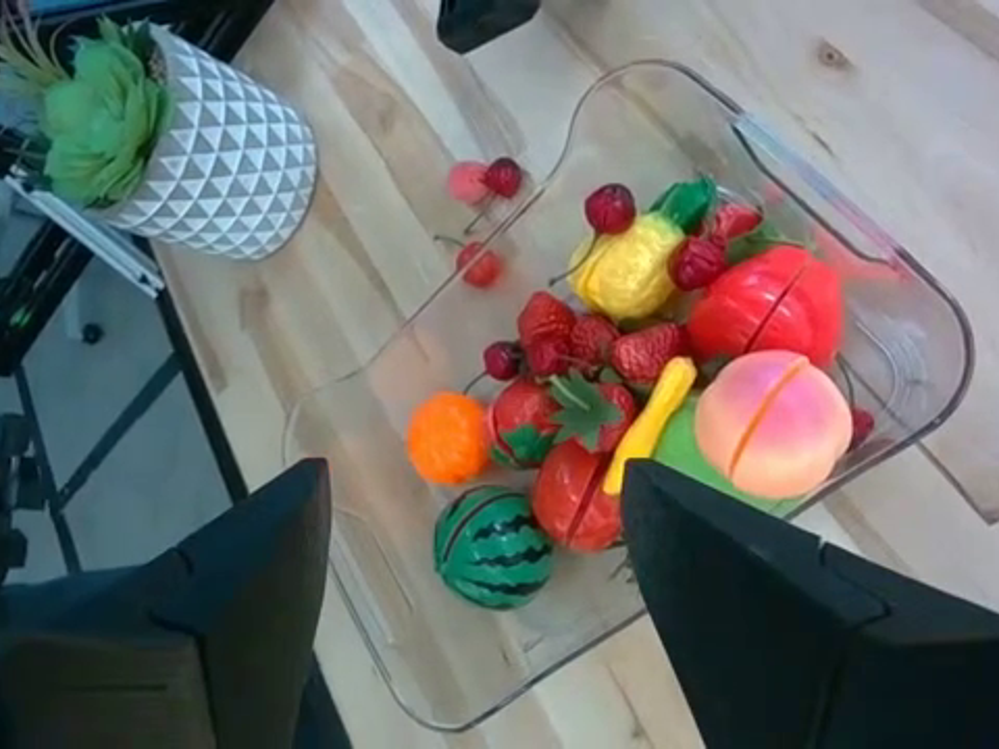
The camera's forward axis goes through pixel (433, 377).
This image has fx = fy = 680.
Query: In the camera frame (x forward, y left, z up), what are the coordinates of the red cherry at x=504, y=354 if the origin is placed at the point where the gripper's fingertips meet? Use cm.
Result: [25.8, -3.0, 2.9]
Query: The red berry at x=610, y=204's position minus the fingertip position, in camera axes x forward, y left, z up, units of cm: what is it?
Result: [19.8, -7.2, 9.5]
